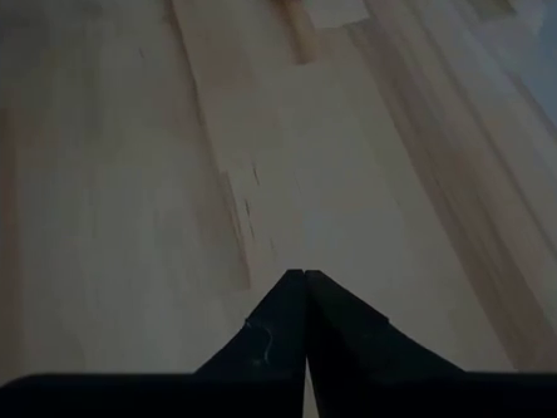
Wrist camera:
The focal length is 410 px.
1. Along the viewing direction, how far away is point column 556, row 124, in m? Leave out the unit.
0.249
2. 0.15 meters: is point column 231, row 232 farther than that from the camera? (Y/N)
Y
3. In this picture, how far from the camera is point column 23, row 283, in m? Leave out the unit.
0.219
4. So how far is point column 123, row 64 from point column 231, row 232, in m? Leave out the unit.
0.150
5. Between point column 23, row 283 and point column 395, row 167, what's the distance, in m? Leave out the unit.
0.222
